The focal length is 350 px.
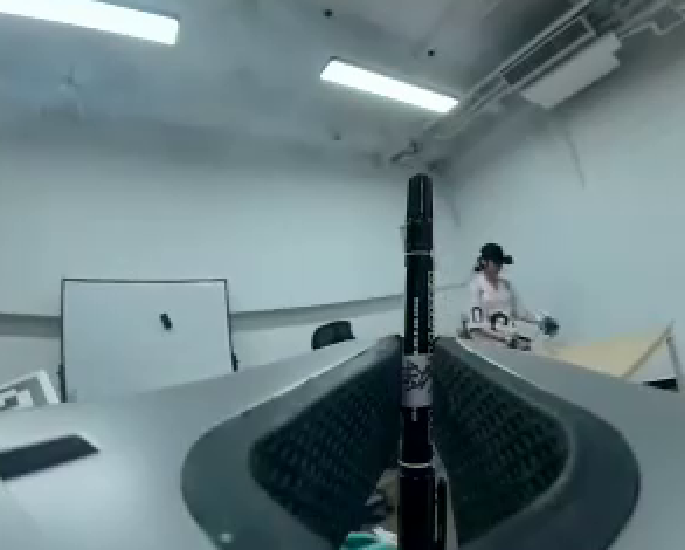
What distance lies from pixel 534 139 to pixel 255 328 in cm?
345.2

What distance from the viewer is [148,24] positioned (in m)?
1.654

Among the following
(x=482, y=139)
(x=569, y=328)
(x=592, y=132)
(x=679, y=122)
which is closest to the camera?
(x=679, y=122)

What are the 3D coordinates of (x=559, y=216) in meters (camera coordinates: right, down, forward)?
(2.220, -0.511, 3.170)

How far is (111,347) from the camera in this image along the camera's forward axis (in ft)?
8.267

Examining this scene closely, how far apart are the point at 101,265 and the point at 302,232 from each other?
5.989ft

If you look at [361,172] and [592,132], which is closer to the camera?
[592,132]

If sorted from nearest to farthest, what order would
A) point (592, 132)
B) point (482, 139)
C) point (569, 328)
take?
point (592, 132)
point (569, 328)
point (482, 139)

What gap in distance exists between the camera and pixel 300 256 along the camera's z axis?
11.724ft

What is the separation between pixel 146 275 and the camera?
2943mm

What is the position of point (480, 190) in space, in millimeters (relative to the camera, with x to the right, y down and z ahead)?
(1703, -1002, 4073)

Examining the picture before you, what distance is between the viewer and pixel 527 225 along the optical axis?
139.14 inches

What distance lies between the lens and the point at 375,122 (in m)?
3.849

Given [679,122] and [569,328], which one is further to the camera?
[569,328]

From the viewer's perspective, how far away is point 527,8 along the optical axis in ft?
7.394

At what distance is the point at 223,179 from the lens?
334.1 centimetres

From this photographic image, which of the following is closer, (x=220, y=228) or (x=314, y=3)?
(x=314, y=3)

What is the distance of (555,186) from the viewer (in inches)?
124.23

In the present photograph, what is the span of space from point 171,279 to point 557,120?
4034 mm

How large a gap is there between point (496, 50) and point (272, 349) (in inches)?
143.05

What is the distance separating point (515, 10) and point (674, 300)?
9.816 feet

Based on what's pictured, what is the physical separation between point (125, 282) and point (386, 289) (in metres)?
2.494

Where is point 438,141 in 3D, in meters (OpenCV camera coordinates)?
(1.174, -1.640, 4.065)
